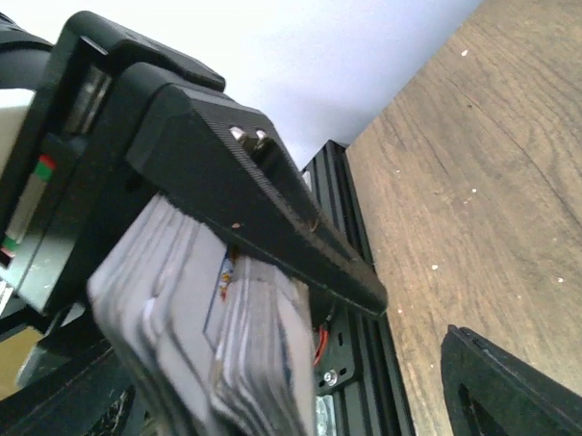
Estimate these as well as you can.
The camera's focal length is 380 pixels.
Measured from the camera, the closer of point (x=266, y=99) and point (x=551, y=361) is point (x=551, y=361).
The distance separating point (x=104, y=45) and point (x=266, y=99) is roughly 54.3 centimeters.
Measured from the camera, the closer of point (x=104, y=45) and point (x=462, y=185) is point (x=104, y=45).
Looking at point (x=395, y=430) and point (x=204, y=128), the camera sits closer to point (x=204, y=128).
